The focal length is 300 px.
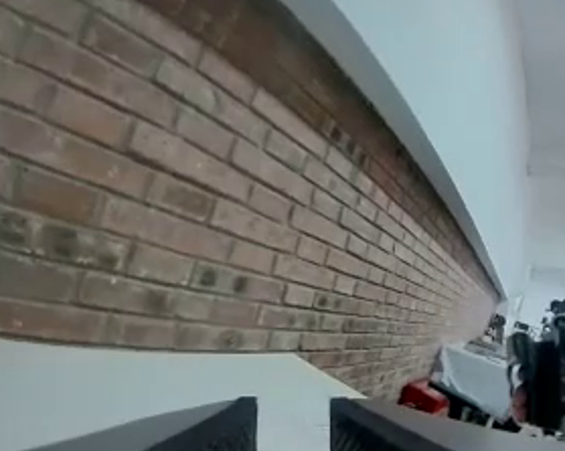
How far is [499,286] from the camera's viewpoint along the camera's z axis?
2.72 m

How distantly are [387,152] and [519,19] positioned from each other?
1940 millimetres

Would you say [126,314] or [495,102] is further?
[495,102]

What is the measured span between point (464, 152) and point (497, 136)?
2.101ft

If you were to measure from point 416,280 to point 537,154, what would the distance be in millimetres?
2953

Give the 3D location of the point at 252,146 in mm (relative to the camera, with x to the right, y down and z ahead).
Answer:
(-59, -153, 583)

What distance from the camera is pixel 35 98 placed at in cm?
32.9

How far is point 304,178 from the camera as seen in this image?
2.272 ft

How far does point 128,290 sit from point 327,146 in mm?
536

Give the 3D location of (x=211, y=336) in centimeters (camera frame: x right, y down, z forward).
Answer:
(-14.0, 21.7, 56.8)

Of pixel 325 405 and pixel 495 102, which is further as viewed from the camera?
pixel 495 102

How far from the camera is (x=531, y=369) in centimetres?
21.1

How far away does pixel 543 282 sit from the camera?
3.80 meters

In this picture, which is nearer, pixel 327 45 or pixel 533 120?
pixel 327 45

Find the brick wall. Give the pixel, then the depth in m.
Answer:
(158, 162), 0.464 m

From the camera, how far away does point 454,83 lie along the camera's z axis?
88.0 centimetres

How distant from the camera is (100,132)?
0.40 m

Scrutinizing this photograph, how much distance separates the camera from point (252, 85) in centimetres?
56.1
